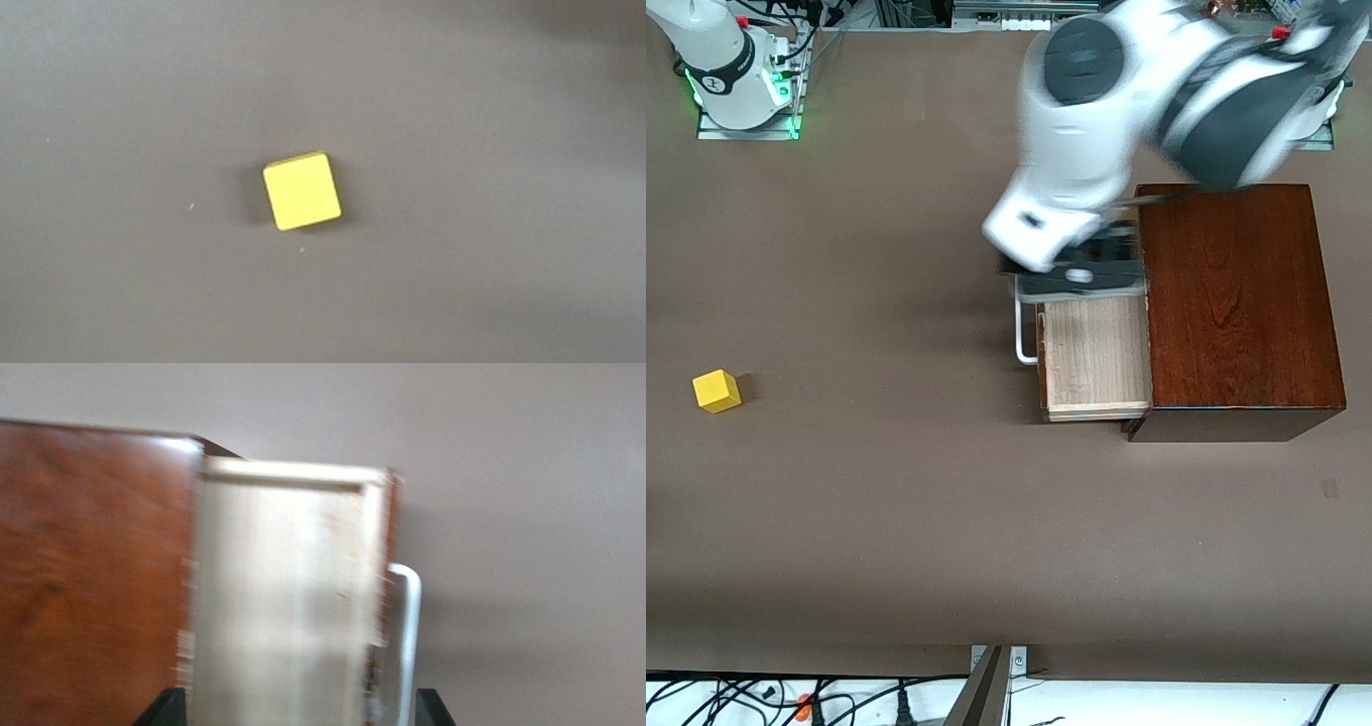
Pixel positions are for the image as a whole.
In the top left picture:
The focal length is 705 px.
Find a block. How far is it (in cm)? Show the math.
Pixel: (300, 189)
Endpoints: (294, 158), (310, 225)
Apparent size = sqrt((310 - 294)^2 + (225 - 158)^2) = 69 px
True size ≈ 5.3 cm
Depth = focal length * true size / apparent size = 705 * 5.3 / 69 = 54.2 cm
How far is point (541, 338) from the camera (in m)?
0.595
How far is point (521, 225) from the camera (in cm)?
58.6
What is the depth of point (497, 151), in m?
0.581
